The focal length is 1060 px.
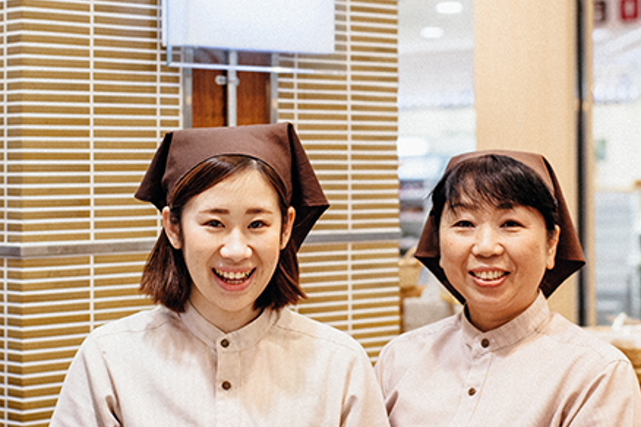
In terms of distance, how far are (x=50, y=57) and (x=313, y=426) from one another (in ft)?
4.74

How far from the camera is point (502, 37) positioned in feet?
16.0

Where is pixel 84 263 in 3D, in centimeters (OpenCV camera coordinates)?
(-68, 15, 303)

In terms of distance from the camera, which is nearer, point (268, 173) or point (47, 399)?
point (268, 173)

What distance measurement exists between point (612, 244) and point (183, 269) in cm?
701

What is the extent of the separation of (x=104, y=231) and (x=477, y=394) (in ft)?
4.43

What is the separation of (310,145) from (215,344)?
1.51 metres

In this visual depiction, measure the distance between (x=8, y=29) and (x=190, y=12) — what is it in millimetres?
524

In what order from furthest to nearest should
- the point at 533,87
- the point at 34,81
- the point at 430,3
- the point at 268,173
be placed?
the point at 430,3, the point at 533,87, the point at 34,81, the point at 268,173

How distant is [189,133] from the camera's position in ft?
6.63

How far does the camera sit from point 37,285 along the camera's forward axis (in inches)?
116

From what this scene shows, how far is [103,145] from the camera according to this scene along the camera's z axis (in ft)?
10.0

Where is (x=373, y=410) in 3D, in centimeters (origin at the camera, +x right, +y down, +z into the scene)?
(10, 38, 209)

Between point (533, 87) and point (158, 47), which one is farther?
point (533, 87)

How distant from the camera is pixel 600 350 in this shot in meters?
2.11

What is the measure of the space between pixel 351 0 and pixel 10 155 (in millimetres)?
1281

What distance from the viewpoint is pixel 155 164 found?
81.0 inches

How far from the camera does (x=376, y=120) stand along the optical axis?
12.0ft

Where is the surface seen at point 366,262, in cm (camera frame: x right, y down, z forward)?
(16, 17, 361)

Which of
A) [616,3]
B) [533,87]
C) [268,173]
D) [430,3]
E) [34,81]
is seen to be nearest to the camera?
[268,173]

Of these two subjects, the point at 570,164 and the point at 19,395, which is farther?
the point at 570,164

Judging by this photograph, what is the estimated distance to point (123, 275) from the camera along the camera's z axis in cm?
311

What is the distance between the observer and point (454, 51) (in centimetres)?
1643
